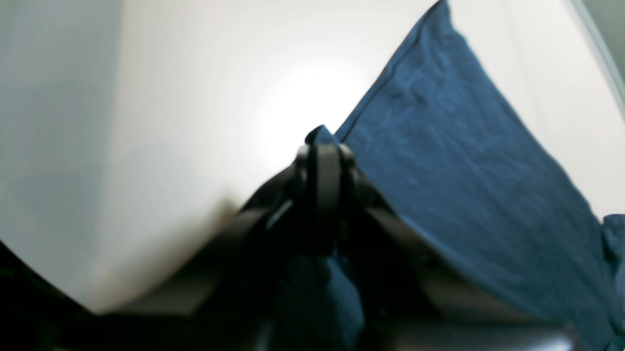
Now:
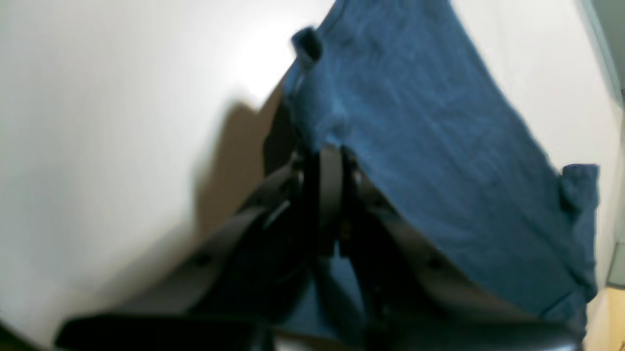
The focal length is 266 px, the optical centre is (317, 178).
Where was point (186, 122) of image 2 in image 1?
[273, 151]
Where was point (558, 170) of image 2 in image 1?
[600, 219]
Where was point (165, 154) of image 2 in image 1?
[256, 176]
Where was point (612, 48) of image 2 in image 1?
out of view
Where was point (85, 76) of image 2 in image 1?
[205, 112]
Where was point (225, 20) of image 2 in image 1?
[306, 75]
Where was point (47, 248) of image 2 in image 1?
[159, 247]
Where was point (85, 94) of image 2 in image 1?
[204, 125]
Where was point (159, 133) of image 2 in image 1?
[253, 158]
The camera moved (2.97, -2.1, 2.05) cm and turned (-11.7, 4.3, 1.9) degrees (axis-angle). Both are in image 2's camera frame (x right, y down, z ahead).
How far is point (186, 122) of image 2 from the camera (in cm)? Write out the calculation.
Match in image 1: (273, 151)
Lens distortion: small
Corrected for the turn = (273, 151) rotated by (11.7, -4.3, -1.9) degrees = (248, 95)
Parallax in x = 248 - 186 = 62 px
Pixels from centre = 248 - 317 = -69 px
Depth = (focal length * move right - pixels from centre * move ahead) / parallax = (266 * 2.97 - (-69) * 2.05) / 62 = (790.02 - (-141.45)) / 62 = 931.47 / 62 = 15.0 cm
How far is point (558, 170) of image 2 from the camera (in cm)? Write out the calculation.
Match in image 1: (600, 219)
Lens distortion: too large to triangulate
Depth by eye ~ 36.5 cm
